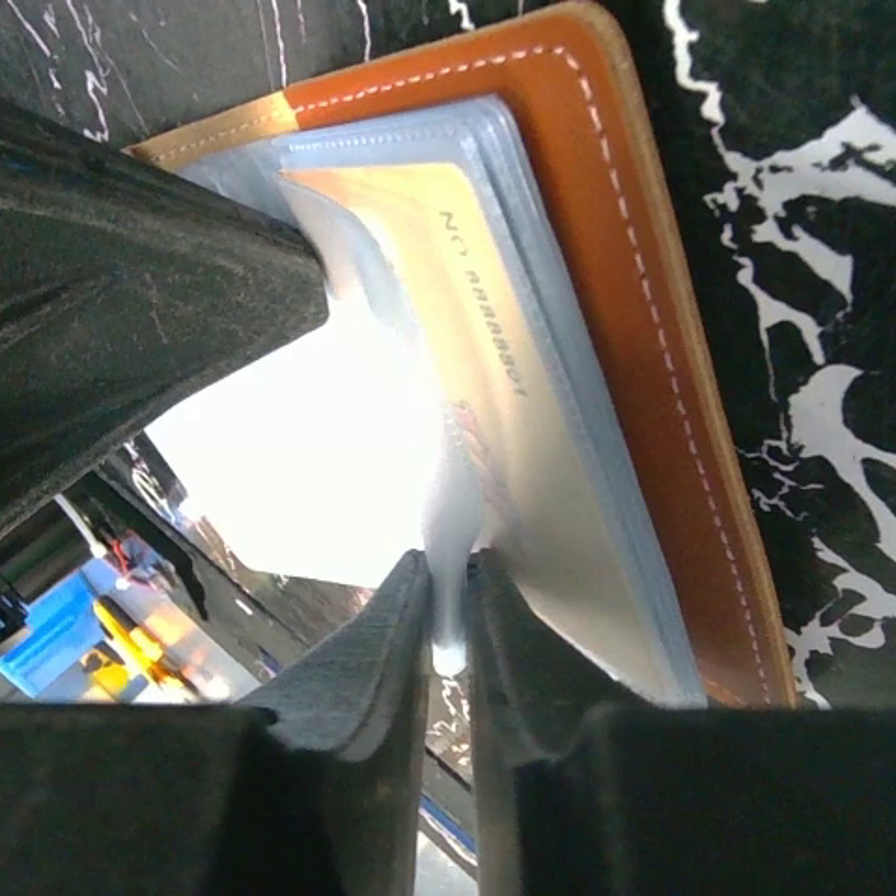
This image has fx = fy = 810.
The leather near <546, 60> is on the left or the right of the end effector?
Should be right.
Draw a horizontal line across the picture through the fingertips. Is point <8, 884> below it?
Yes.
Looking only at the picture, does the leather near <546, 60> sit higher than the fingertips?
Yes.
